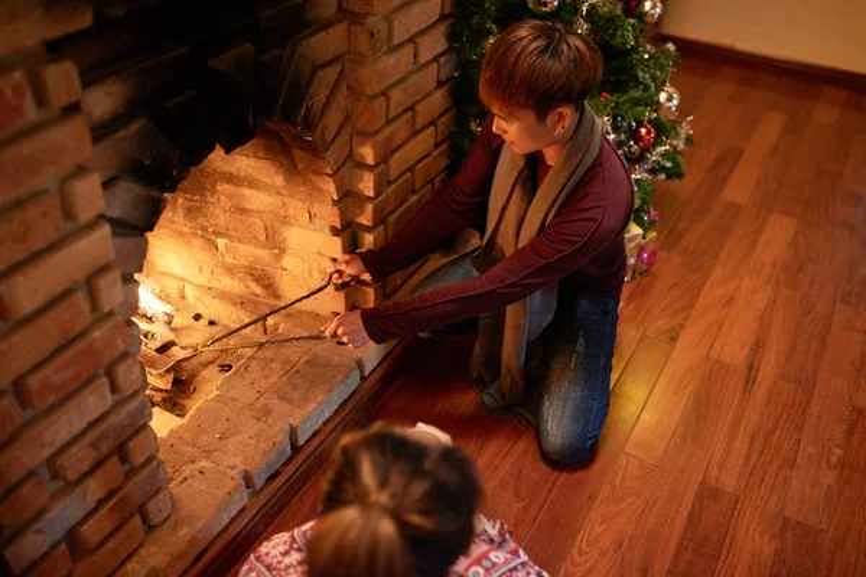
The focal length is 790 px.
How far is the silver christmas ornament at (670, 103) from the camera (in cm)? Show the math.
Edges: (668, 85), (668, 116)
True span ≈ 9.2 cm
Span in pixels = 116 - 85 = 31 px
Depth = focal length × true span / span in pixels = 790 × 9.2 / 31 = 234.5 cm
